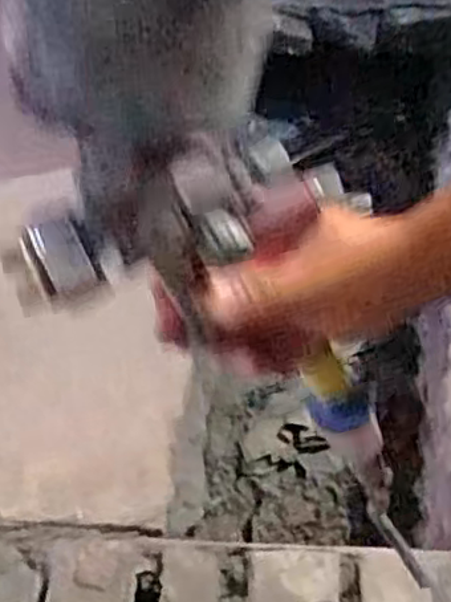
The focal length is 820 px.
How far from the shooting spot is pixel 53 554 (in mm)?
1066

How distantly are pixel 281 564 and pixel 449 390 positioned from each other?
1.030 feet

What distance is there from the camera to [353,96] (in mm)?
1565

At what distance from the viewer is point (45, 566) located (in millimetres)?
1071

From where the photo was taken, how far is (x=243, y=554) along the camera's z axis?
1.056 metres

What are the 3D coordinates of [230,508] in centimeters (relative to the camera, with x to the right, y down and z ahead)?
(0.8, 34.0, 133.0)

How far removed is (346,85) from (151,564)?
94.5 cm

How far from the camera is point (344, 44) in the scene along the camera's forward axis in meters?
1.489

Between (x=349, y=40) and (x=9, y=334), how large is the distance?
2.559 ft

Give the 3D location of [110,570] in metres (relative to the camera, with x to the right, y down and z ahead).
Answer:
(-0.146, 0.344, 1.040)

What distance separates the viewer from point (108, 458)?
43.77 inches

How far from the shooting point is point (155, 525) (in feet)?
3.560

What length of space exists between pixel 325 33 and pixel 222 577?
36.98 inches

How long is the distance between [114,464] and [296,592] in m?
0.292

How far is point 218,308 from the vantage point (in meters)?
0.342

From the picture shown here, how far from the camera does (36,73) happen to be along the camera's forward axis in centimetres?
24.4

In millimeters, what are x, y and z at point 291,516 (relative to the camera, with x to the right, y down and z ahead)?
(104, 342, 1283)

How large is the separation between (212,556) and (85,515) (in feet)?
0.569
